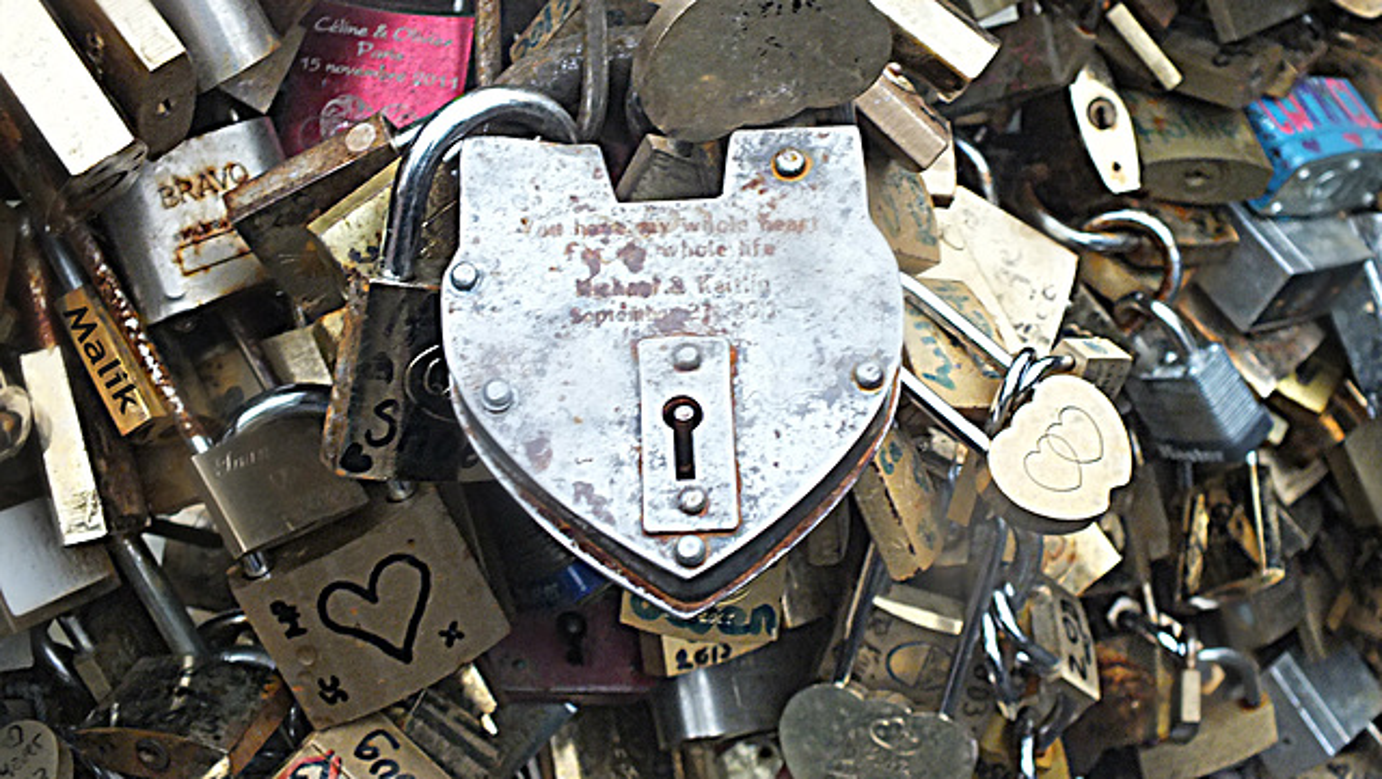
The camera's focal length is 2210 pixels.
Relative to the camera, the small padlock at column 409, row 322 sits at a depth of 49 centimeters.
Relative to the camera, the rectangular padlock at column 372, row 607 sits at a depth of 56 centimeters.
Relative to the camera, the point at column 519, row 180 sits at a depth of 48 centimeters.
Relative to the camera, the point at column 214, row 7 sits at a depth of 57 centimeters.
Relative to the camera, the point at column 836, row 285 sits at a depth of 47 centimeters.
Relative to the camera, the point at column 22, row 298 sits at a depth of 58 centimeters.
